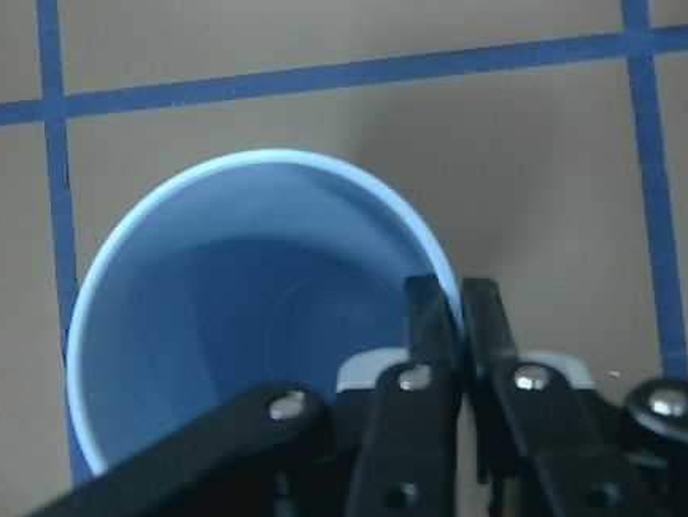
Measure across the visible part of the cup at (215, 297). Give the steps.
Real span ≈ 8.5 cm
Endpoints: (68, 345), (428, 229)
Span in the image = √((428 - 68)² + (345 - 229)²) = 378 px
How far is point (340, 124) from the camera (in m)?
0.277
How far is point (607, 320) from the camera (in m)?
0.265
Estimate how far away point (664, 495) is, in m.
0.080
